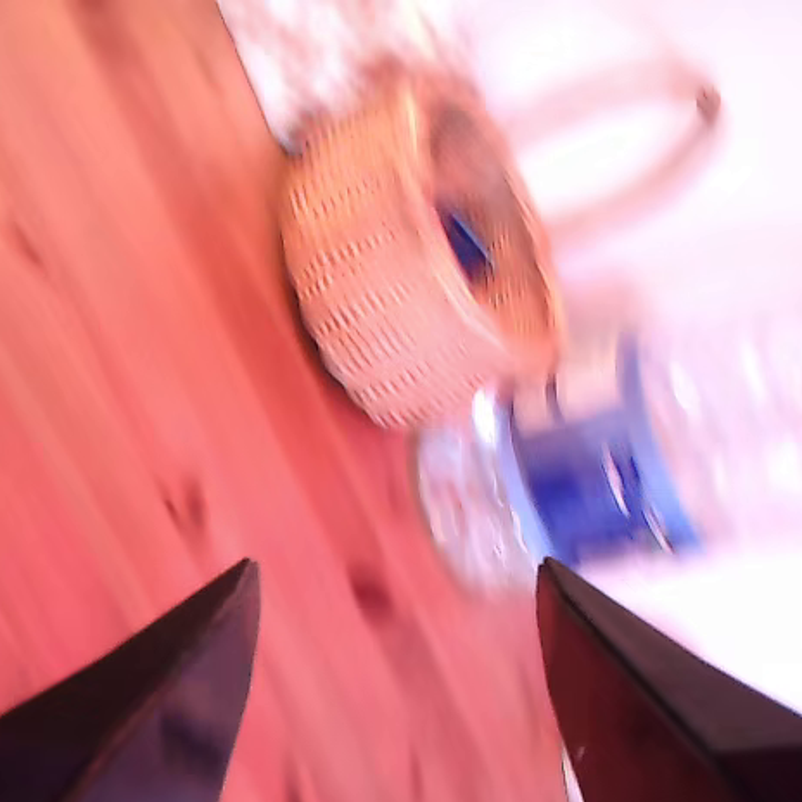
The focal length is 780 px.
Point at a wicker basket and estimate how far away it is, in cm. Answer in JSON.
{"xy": [412, 329], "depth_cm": 45.9}
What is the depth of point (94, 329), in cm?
37.7
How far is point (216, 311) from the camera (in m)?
0.450
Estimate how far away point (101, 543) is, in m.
0.344
